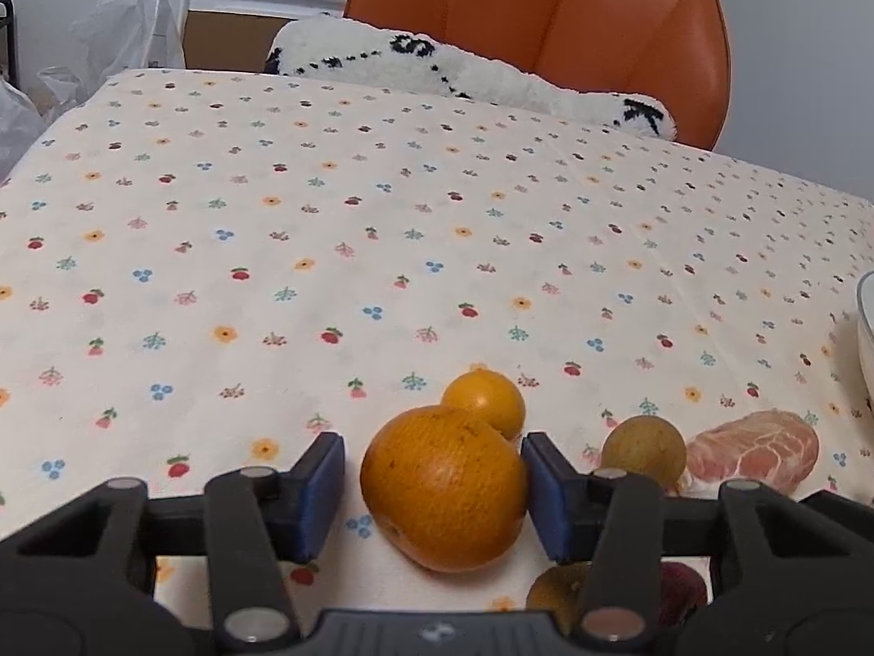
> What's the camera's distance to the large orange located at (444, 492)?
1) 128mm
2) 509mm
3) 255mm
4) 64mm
1
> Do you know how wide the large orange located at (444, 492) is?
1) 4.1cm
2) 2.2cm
1
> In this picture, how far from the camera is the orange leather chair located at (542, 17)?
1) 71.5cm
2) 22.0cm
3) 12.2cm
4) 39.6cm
1
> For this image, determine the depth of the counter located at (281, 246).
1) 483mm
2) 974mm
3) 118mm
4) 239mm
4
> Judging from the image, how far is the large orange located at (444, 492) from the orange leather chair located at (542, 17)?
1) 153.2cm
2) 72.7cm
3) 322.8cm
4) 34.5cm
2
